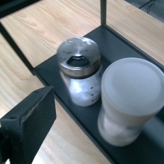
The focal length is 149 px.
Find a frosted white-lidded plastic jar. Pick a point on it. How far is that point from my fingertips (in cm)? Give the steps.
Where the fingertips would meet: pixel (114, 90), depth ≈ 11.2 cm
Frosted white-lidded plastic jar: pixel (130, 99), depth ≈ 11.5 cm
Ahead = object depth − fingertip depth = 11.5 − 11.2 = 0.3 cm
Right of the fingertips ≈ 1.3 cm
Down from the fingertips ≈ 0.7 cm
Distance = √(ahead² + right² + down²) = √(0.3² + 1.3² + 0.7²) = 1.5 cm
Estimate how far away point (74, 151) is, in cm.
23.0
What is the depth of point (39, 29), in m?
0.367
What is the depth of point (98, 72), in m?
0.192
